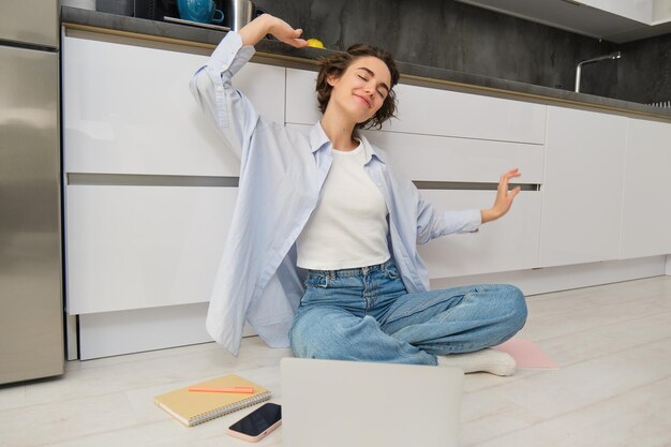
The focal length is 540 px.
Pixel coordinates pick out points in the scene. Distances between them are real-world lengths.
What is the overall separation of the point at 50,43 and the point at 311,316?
2.92 ft

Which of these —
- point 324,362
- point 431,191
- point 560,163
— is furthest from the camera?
point 560,163

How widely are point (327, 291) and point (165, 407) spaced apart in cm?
50

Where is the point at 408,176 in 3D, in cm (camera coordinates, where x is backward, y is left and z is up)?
(-193, -26, 17)

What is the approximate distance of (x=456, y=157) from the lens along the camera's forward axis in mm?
2049

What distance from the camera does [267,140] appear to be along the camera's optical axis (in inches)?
57.9

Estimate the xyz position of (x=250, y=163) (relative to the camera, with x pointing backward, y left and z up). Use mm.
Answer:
(-1411, 224, 158)

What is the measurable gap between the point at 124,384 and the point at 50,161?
1.85 feet

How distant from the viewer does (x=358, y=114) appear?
1497 mm

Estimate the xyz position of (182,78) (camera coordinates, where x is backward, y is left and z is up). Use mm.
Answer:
(-1468, 418, 396)

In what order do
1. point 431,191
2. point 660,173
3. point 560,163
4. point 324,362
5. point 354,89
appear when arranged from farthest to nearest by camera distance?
1. point 660,173
2. point 560,163
3. point 431,191
4. point 354,89
5. point 324,362

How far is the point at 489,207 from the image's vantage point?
218 cm

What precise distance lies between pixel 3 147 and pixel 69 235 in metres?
0.27

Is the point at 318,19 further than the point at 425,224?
Yes

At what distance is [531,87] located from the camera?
2199mm

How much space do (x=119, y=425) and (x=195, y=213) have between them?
0.61m

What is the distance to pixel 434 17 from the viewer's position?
269 centimetres

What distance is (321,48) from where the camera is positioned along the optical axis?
5.48ft

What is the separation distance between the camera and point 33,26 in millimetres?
1199

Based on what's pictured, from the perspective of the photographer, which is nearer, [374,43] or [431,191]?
[431,191]

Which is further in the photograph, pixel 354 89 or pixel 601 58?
pixel 601 58

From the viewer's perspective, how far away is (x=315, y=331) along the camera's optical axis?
1320mm

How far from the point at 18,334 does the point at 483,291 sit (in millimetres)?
1162
